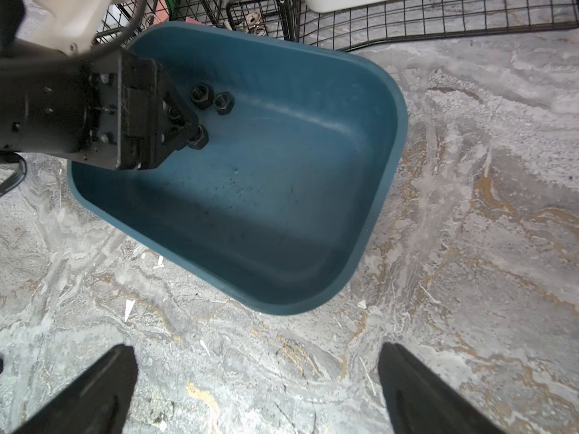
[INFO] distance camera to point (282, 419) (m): 0.203
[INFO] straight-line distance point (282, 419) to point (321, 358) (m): 0.050
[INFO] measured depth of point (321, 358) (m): 0.207
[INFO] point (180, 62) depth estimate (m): 0.240
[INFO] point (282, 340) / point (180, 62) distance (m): 0.249
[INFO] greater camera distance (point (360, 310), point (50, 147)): point (360, 310)
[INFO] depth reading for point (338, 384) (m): 0.202
